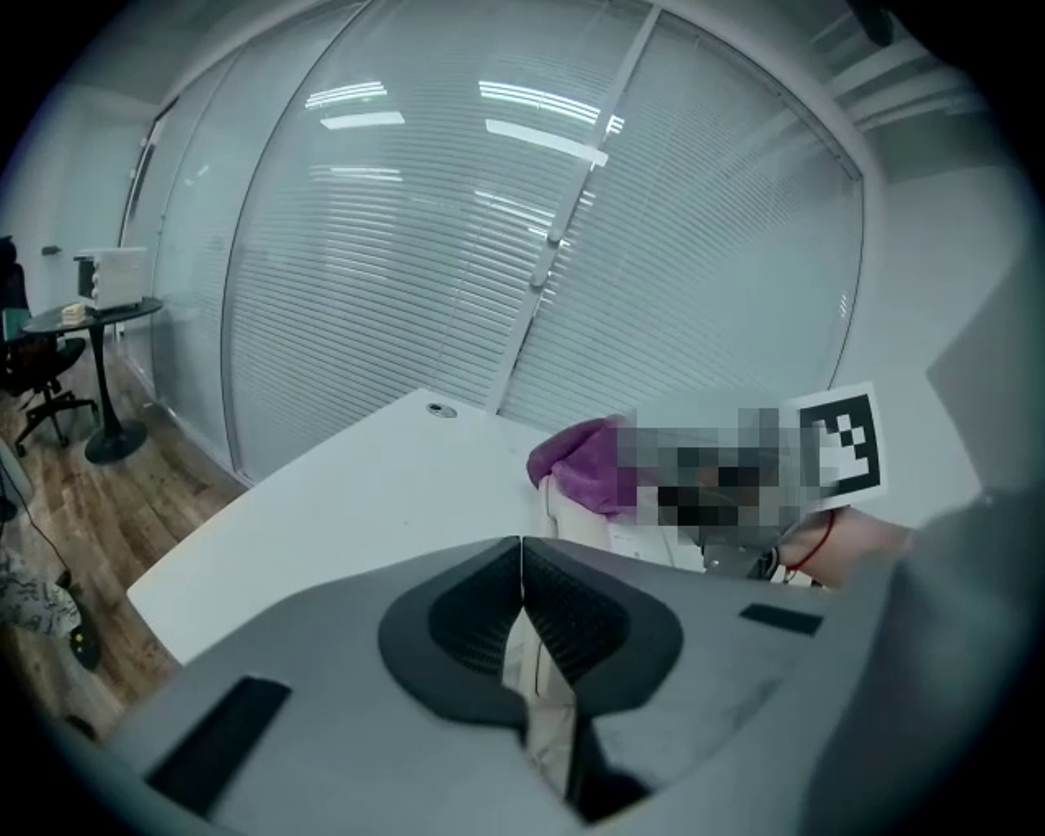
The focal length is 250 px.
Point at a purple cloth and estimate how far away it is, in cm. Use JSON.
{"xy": [578, 454], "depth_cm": 23.8}
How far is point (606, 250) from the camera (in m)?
0.503
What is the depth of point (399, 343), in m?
0.578
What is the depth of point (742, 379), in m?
0.582
